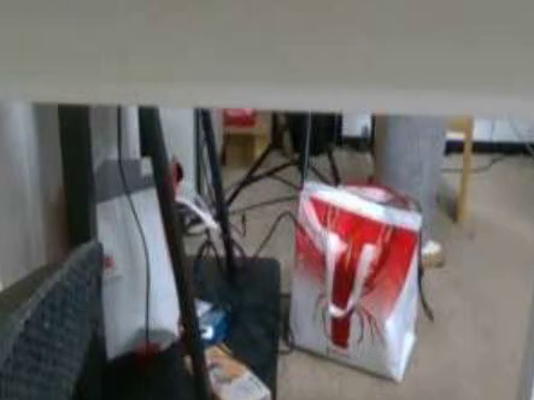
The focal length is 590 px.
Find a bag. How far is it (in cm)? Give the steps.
Location: (356, 256)
Edges: (294, 275), (417, 285)
Size in the image = √((417 − 294)² + (285 − 275)²) = 123 px
Actual size ≈ 28.5 cm
Depth = focal length × actual size / size in the image = 590 × 28.5 / 123 = 136.7 cm
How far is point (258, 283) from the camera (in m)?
1.49
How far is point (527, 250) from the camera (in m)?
2.00
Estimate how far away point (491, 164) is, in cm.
276.4
